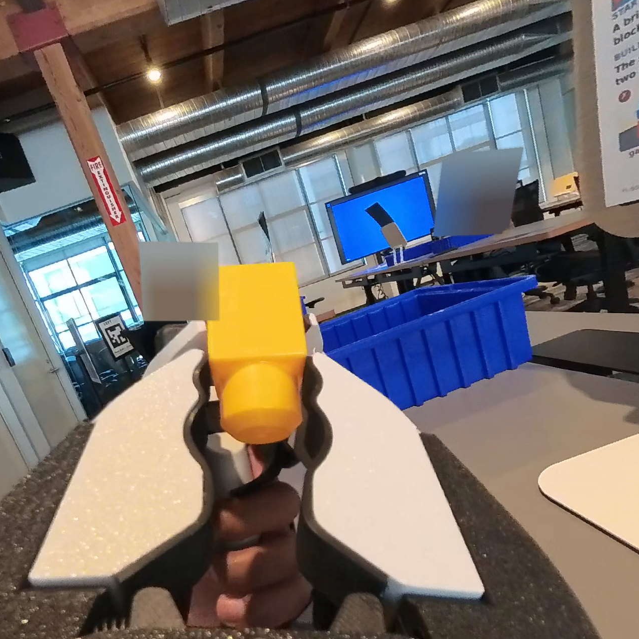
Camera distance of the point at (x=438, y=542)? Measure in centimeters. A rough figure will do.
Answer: 7 centimeters
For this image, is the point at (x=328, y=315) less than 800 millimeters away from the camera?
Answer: No
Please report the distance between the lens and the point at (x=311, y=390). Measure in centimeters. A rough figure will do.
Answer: 12 centimeters
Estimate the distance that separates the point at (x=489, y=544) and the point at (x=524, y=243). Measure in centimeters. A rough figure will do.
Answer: 246 centimeters
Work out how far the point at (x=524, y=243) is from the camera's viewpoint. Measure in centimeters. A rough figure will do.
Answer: 230 centimeters
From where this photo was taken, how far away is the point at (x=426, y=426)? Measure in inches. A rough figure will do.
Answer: 17 inches
